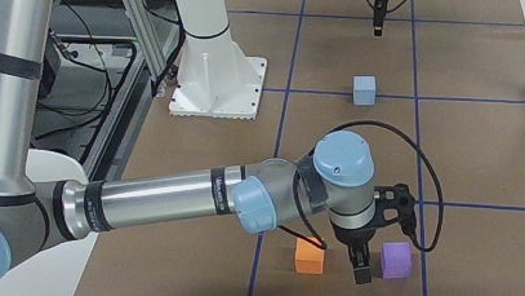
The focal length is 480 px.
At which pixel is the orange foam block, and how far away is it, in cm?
(308, 257), 107.0 cm
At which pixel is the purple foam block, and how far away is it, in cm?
(396, 256), 107.3 cm
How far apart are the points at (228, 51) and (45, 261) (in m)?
0.94
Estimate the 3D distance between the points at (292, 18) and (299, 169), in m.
1.24
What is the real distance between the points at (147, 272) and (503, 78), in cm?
119.6
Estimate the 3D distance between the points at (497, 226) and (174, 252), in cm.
79.6
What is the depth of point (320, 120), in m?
1.40
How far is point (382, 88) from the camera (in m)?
1.48
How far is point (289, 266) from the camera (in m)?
1.12
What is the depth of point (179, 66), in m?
1.41
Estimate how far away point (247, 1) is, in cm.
176.0
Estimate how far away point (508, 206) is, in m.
1.23
